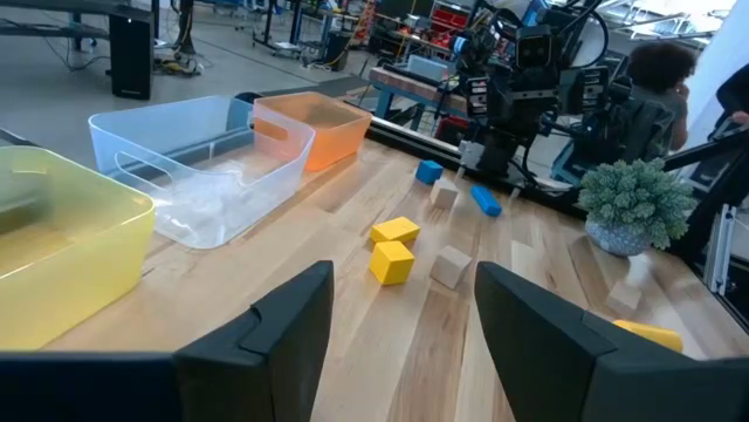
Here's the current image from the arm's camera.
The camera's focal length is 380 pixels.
Question: closer to camera: the small blue cube at (430, 169) or the tan cube at (451, 263)? Answer in a sentence.
Answer: When the small blue cube at (430, 169) and the tan cube at (451, 263) are compared by distance to the camera, the closer is the tan cube.

Question: How wide must the gripper open to fit around the tan cube at (451, 263)? Answer in a sentence.
Answer: To grasp the tan cube at (451, 263), the gripper must open about 3.2 cm.

